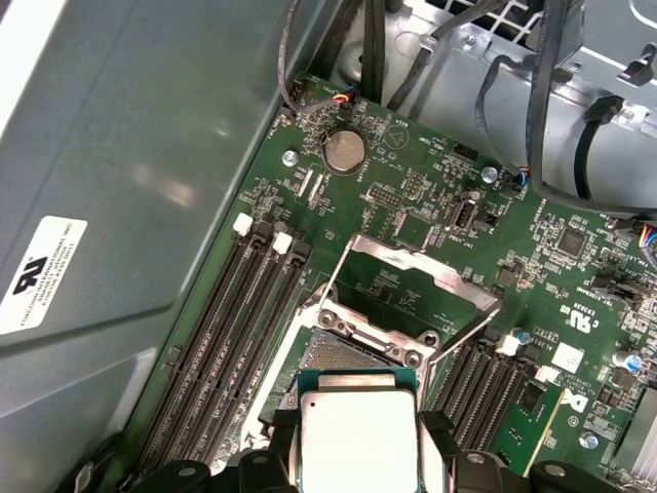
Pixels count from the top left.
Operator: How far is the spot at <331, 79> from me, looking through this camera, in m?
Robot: About 0.224 m
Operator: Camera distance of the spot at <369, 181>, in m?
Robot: About 0.205 m
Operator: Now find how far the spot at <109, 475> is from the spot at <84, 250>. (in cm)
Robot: About 15.3 cm
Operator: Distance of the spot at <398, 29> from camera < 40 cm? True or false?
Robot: True
